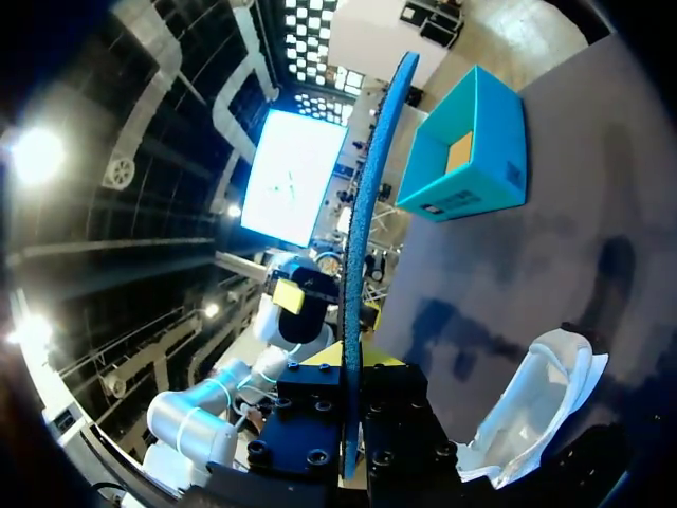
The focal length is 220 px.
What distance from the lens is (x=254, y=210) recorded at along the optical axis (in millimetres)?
1690

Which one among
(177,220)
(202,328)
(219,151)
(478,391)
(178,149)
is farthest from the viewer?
(202,328)

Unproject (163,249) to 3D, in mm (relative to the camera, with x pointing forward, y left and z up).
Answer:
(3783, 4410, 258)

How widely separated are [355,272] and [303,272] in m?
0.237

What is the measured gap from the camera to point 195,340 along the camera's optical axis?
5.226 m

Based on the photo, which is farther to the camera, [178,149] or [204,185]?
[204,185]

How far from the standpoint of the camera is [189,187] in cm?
403.9

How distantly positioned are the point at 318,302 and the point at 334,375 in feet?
0.797

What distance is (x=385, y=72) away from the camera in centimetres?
414.5

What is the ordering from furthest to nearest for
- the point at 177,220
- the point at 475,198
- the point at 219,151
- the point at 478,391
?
the point at 219,151, the point at 177,220, the point at 475,198, the point at 478,391

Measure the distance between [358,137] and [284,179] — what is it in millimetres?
5380

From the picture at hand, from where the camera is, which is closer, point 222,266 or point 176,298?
point 176,298

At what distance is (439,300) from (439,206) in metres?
0.229

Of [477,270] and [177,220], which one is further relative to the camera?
[177,220]

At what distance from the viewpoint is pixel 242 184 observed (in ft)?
19.109

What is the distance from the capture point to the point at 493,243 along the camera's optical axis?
37.7 centimetres

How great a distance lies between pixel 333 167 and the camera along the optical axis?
5.130 feet

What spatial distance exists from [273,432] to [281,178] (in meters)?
1.758

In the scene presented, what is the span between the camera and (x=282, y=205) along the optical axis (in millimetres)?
1687

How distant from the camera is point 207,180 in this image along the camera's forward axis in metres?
4.500

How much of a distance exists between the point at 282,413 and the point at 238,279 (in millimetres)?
7957

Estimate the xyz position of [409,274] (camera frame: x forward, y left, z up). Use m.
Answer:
(0.742, -0.192, -0.049)

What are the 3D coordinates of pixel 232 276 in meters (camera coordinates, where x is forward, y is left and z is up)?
(6.592, 4.000, -0.542)
